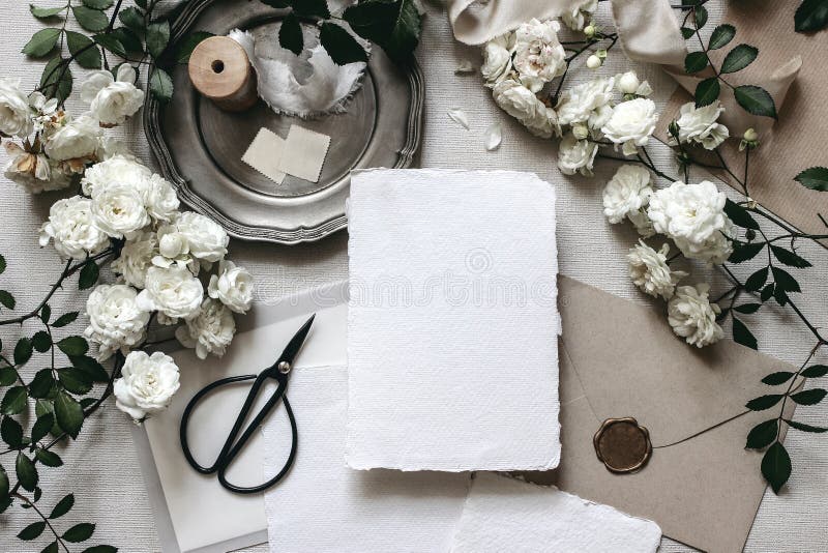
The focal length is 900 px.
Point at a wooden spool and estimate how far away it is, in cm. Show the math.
Location: (224, 74)
Edge pixels: (202, 41), (247, 109)
Size in pixels = √((247 - 202)² + (109 - 41)²) = 82 px
Physical size ≈ 4.1 cm
Depth = focal length × physical size / size in pixels = 900 × 4.1 / 82 = 45.0 cm
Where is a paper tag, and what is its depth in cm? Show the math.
Location: (304, 153)
Edge pixels: (298, 177), (309, 131)
Size in pixels = √((309 - 298)² + (177 - 131)²) = 47 px
Physical size ≈ 2.6 cm
Depth = focal length × physical size / size in pixels = 900 × 2.6 / 47 = 49.8 cm
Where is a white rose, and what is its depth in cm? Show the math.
Location: (693, 220)
Edge pixels: (659, 190), (730, 253)
Size in pixels = √((730 - 659)² + (253 - 190)²) = 95 px
Physical size ≈ 4.7 cm
Depth = focal length × physical size / size in pixels = 900 × 4.7 / 95 = 44.5 cm
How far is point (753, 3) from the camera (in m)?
0.493
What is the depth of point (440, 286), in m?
0.462
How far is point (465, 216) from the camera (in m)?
0.466
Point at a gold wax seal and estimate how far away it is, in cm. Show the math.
Location: (622, 444)
Edge pixels: (598, 430), (648, 460)
Size in pixels = √((648 - 598)² + (460 - 430)²) = 58 px
Physical size ≈ 3.1 cm
Depth = focal length × physical size / size in pixels = 900 × 3.1 / 58 = 48.1 cm
